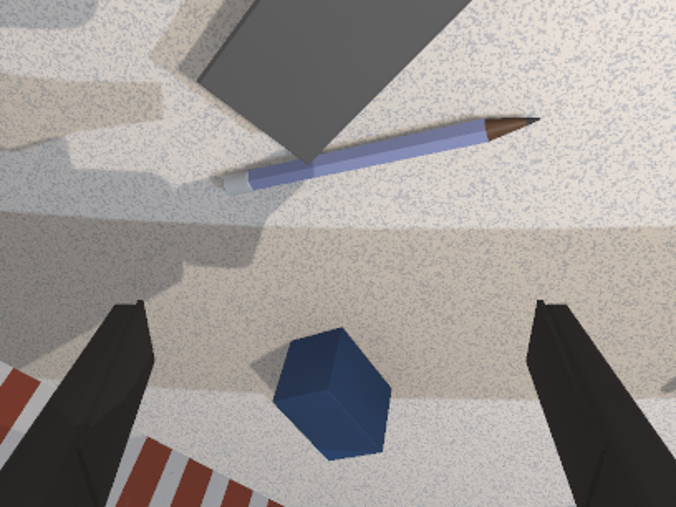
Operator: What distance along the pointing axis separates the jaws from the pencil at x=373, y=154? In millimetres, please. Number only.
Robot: 122
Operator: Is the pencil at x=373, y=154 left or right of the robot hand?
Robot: right
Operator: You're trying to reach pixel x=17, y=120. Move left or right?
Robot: left
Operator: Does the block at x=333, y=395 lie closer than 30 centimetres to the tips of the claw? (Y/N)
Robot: Y
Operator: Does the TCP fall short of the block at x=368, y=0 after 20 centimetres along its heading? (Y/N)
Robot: N
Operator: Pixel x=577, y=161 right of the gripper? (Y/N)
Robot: Y
